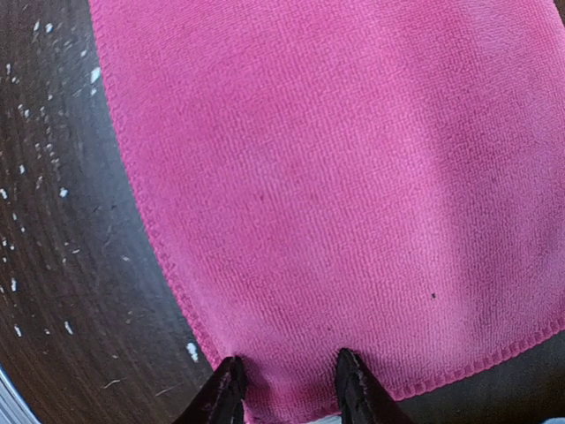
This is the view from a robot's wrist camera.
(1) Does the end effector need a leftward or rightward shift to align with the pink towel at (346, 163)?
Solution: Right
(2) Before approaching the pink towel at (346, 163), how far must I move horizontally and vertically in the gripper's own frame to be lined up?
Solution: 15 mm right / 66 mm up
